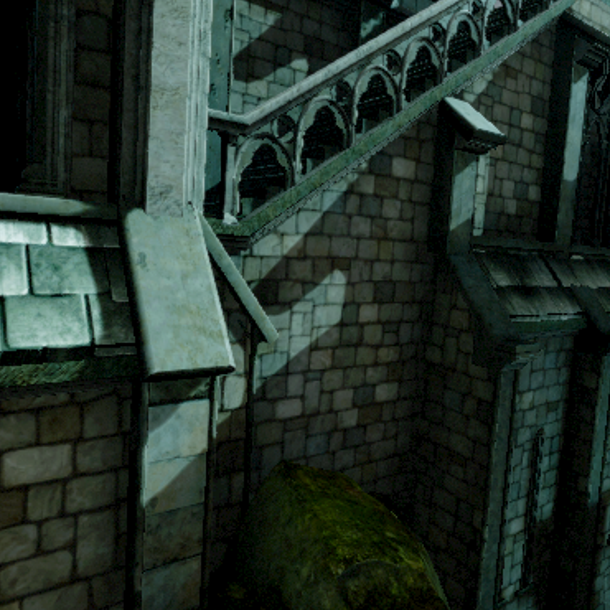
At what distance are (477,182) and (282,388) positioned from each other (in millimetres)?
4662

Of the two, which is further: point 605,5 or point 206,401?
point 605,5

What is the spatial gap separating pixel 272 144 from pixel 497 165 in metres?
4.80

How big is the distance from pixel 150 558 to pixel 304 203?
4.59 meters

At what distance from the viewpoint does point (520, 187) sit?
32.7 ft

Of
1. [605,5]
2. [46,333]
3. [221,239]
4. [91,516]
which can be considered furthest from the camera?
[605,5]

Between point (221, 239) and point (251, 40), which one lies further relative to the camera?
point (251, 40)

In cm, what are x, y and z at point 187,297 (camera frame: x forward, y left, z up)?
(496, 107, 8)

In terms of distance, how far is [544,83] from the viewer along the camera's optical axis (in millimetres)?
9947

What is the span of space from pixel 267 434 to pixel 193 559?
2.47 meters

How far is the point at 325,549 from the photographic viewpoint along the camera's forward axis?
4.94 m

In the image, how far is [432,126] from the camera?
8.48m

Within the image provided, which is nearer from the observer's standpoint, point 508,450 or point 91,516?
point 91,516

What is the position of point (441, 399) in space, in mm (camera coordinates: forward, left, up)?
(8680, -2276, -1558)

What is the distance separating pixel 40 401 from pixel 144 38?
3.44 m

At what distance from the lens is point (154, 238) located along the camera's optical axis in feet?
16.8

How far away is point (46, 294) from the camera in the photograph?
15.0ft

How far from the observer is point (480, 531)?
8.05m

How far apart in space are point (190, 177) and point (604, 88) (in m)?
11.4

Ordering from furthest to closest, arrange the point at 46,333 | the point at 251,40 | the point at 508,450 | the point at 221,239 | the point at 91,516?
the point at 251,40 > the point at 508,450 > the point at 221,239 > the point at 91,516 > the point at 46,333

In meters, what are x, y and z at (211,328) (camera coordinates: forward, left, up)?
(4.91, 0.84, -0.21)

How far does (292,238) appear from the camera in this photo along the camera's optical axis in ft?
24.1

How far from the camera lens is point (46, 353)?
436 cm
